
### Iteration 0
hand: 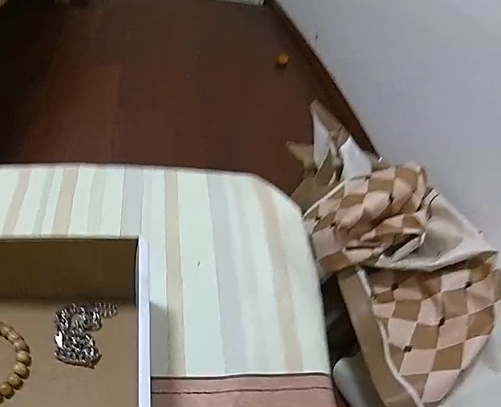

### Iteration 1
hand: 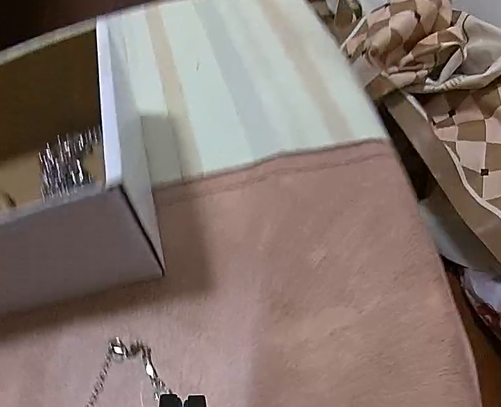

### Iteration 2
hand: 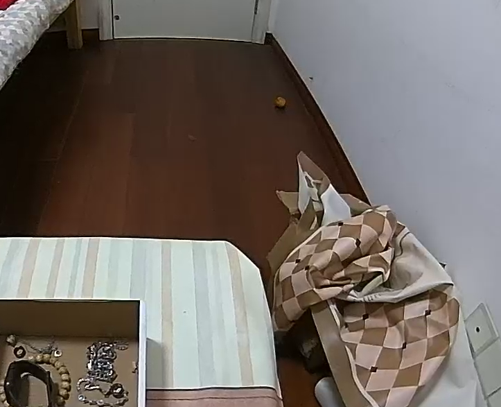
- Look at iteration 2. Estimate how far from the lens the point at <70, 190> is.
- 125.1 cm
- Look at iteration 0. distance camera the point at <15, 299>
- 27.6 cm
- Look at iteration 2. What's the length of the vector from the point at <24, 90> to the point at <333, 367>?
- 173.5 cm
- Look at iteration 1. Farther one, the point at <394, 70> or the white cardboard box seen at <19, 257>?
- the point at <394, 70>
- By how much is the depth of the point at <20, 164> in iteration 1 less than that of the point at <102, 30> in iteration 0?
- 142.0 cm
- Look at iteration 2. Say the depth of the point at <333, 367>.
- 72.7 cm
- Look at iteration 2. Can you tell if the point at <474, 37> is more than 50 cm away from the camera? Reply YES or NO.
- YES
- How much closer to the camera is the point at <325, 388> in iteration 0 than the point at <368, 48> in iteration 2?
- 99.2 cm
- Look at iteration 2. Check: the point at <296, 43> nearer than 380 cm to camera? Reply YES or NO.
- YES
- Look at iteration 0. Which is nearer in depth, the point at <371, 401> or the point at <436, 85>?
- the point at <371, 401>
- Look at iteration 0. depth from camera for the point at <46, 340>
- 26.0 cm
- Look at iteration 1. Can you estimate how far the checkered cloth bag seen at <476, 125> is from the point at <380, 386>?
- 54.9 cm
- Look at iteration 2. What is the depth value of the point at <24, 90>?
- 171.8 cm
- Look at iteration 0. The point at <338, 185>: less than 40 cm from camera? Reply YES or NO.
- NO
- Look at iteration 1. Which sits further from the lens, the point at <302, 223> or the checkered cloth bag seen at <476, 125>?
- the checkered cloth bag seen at <476, 125>
